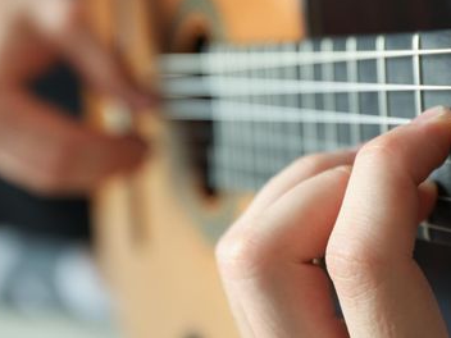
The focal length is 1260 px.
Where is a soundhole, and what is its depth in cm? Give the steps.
Location: (200, 138)
Edges: (195, 35), (208, 202)
Span in pixels = sqrt((208 - 195)^2 + (202 - 35)^2) = 168 px
True span: about 6.8 cm
Depth = focal length * true span / span in pixels = 1260 * 6.8 / 168 = 51.0 cm
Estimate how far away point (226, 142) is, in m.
0.467
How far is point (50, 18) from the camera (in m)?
0.509
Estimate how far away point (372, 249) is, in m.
0.319
